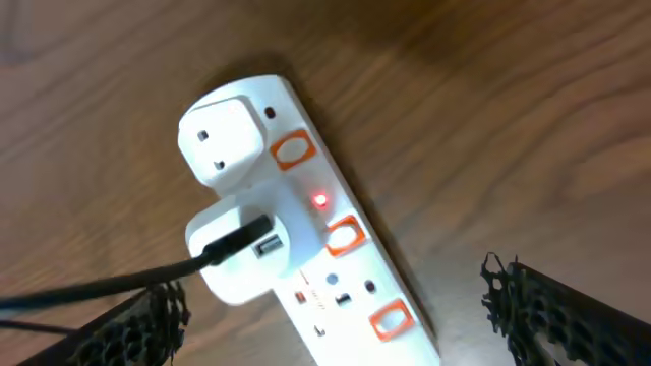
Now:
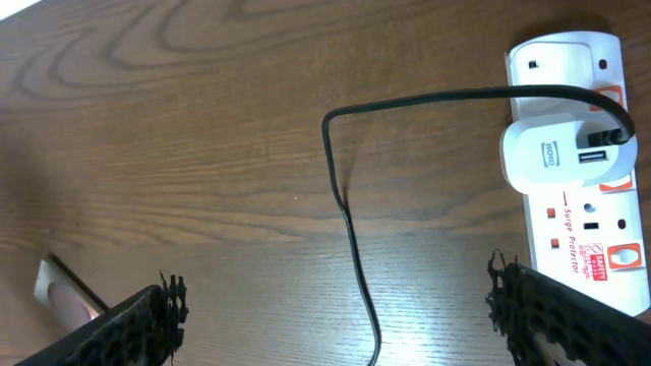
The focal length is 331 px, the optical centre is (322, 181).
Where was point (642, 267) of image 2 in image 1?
[416, 326]
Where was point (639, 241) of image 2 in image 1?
[399, 295]
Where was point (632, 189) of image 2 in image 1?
[366, 241]
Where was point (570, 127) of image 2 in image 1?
[230, 218]
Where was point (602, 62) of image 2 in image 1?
[269, 110]
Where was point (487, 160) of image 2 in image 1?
hidden
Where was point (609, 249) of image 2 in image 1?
[371, 320]
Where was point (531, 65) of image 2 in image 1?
[202, 136]
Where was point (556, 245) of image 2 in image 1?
[322, 332]
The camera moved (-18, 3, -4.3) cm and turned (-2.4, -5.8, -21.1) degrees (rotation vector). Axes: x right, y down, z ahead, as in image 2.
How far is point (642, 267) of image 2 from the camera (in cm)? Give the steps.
Match in image 1: (416, 326)
Lens distortion: small
With the camera's turn undone = (416, 326) rotated by (2.4, 5.8, 21.1) degrees = (393, 344)
Disparity in x = 393 − 642 = -249 px
Pixels from centre = 393 − 322 = 71 px
Depth = (focal length × move right − pixels from centre × move ahead) / disparity = (331 × (-18) − 71 × (-4.3)) / (-249) = (-5958 − (-305.3)) / (-249) = -5652.7 / (-249) = 22.7 cm
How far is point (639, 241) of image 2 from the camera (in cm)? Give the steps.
Match in image 1: (399, 295)
Lens distortion: small
With the camera's turn undone = (399, 295) rotated by (2.4, 5.8, 21.1) degrees = (388, 309)
Disparity in x = 388 − 639 = -251 px
Pixels from centre = 388 − 322 = 66 px
Depth = (focal length × move right − pixels from centre × move ahead) / disparity = (331 × (-18) − 66 × (-4.3)) / (-251) = (-5958 − (-283.8)) / (-251) = -5674.2 / (-251) = 22.6 cm
